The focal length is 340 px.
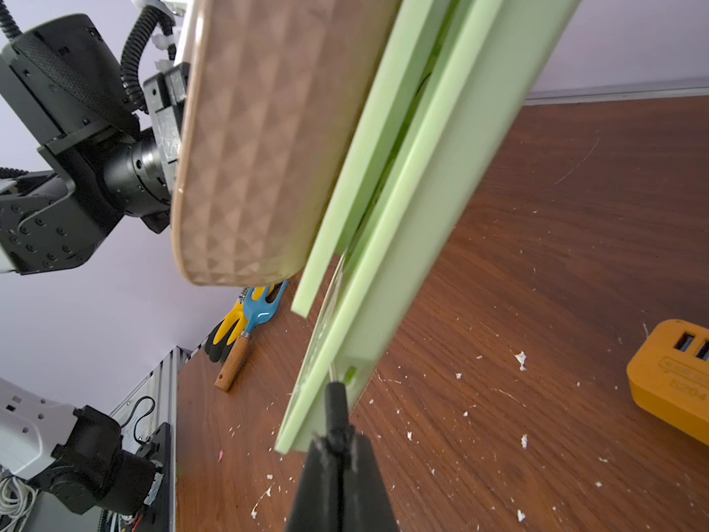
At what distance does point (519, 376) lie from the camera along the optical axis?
28.7cm

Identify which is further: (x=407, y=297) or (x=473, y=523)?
(x=473, y=523)

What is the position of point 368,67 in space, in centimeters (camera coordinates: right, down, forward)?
(0.3, -4.5, 8.3)

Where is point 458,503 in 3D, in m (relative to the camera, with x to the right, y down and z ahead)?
(0.074, 0.160, 0.256)

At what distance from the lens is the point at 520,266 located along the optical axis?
0.350 metres

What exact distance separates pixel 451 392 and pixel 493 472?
65 millimetres

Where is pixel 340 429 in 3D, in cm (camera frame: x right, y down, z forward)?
(-0.4, 3.8, 8.7)

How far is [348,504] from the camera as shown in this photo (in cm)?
6.6

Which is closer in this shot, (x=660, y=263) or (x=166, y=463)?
(x=660, y=263)

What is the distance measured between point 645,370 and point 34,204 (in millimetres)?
418

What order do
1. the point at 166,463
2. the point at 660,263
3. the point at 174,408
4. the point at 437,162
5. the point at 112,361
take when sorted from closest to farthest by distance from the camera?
the point at 437,162 → the point at 660,263 → the point at 166,463 → the point at 174,408 → the point at 112,361

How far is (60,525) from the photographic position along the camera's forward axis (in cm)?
55.5

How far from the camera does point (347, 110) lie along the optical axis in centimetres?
8.8

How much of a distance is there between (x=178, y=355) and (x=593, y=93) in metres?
0.802

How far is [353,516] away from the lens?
62 millimetres

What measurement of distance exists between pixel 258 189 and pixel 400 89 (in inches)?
1.68

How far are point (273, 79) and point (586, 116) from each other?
469 millimetres

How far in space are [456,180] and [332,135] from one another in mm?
33

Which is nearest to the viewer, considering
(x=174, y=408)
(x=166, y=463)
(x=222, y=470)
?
(x=222, y=470)

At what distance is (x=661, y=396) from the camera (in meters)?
0.208

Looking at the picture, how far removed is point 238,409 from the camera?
46.7 cm

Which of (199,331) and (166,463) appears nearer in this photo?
(166,463)

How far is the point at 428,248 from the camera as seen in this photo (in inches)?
3.77
